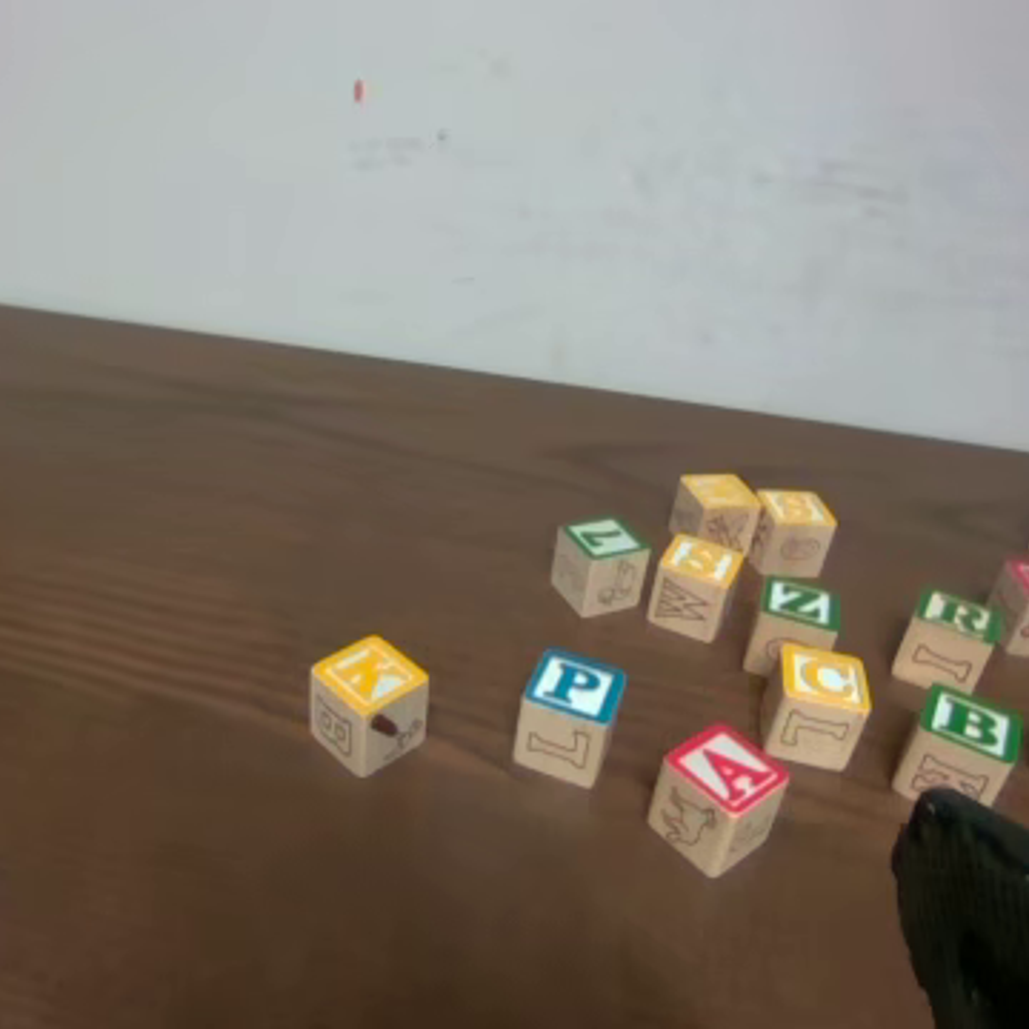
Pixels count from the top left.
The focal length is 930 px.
How far should the jaws open to grab the block at 718,798, in inches? Use a full sentence.
The true width of the block at 718,798 is 1.5 in.
